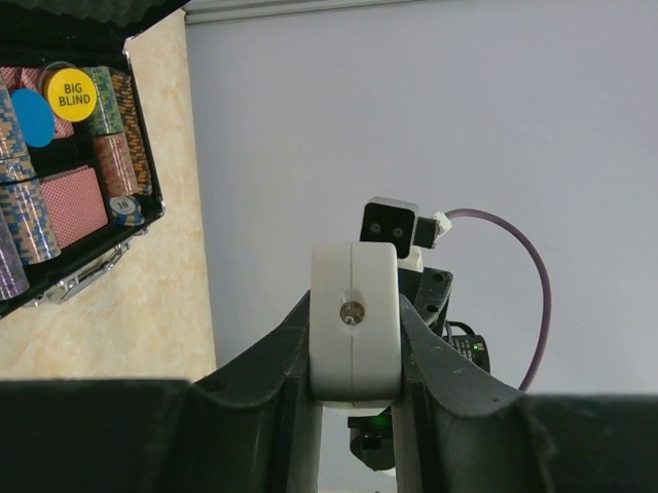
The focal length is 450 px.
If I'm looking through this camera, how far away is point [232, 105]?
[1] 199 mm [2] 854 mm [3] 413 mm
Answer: 2
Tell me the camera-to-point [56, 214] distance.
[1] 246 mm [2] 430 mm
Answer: 2
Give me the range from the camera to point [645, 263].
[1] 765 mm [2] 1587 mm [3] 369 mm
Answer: 1
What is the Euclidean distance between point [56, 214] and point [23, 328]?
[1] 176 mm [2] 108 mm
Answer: 2
